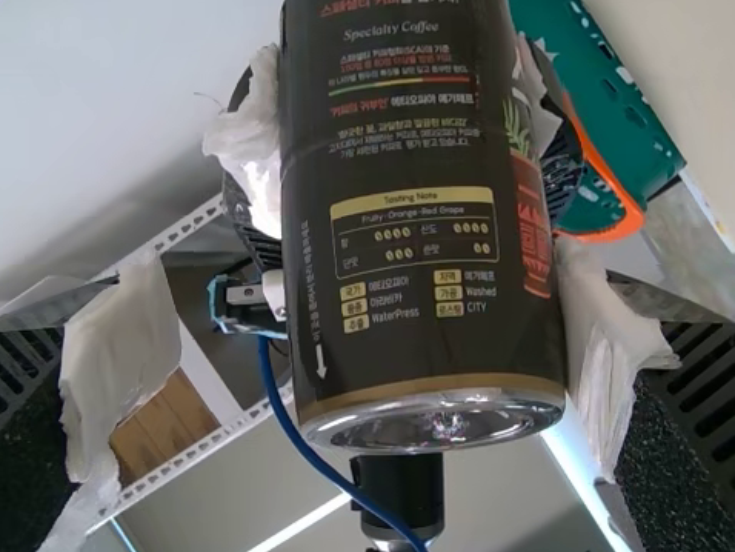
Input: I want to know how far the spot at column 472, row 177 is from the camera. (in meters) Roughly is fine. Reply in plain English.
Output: The camera depth at the spot at column 472, row 177 is 0.10 m.
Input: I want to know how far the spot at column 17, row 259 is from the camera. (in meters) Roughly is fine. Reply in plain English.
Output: The camera depth at the spot at column 17, row 259 is 1.18 m.
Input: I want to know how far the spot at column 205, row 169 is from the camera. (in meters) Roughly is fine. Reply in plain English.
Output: The camera depth at the spot at column 205, row 169 is 1.33 m.
